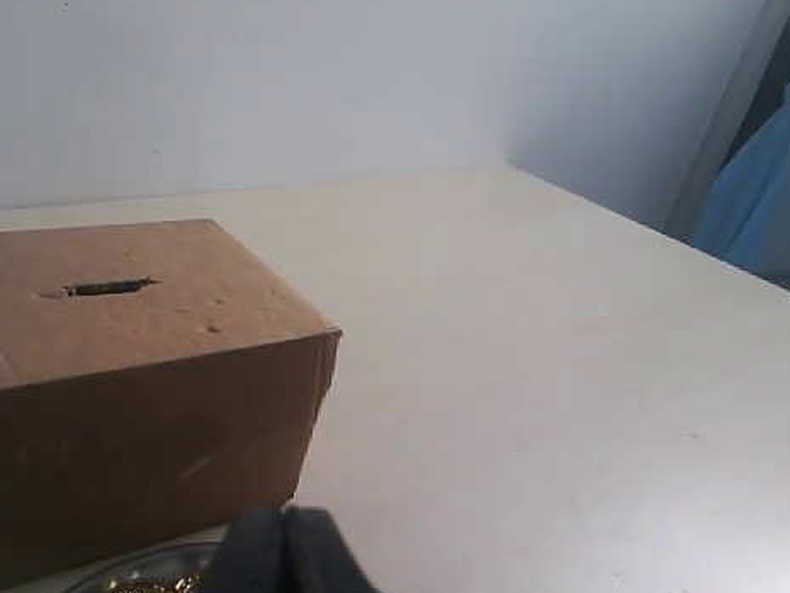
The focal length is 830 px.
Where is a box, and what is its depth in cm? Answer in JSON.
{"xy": [72, 396], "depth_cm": 32.4}
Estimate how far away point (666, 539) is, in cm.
46.7
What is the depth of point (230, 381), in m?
0.367
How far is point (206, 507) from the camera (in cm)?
40.5
